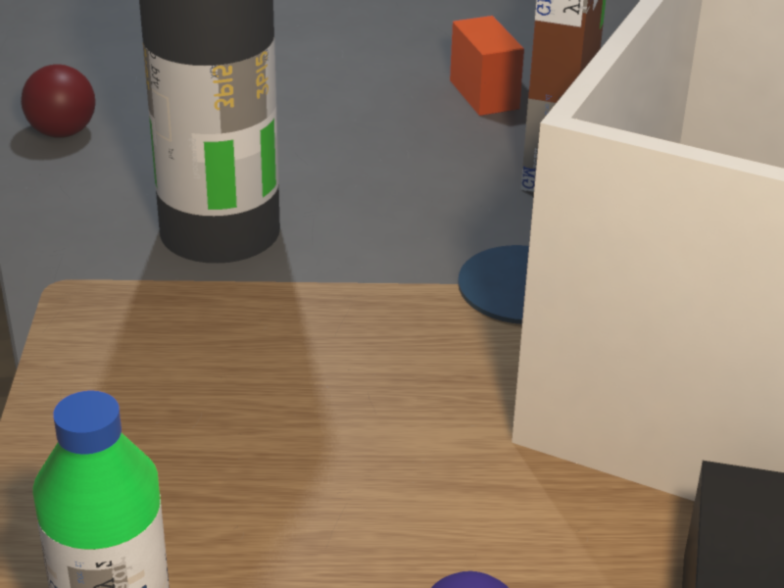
farther object (the bottle at (99, 502) | the ball at (58, 101)) - The ball
the block at (486, 65) z distance from camera - 1.190 m
distance from camera to the surface at (677, 116) - 1.019 m
the surface at (285, 121) z-depth - 1.203 m
sensor-to-surface at (700, 450) distance - 0.823 m
the surface at (262, 114) z distance from camera - 0.985 m
the surface at (108, 36) depth value - 1.324 m
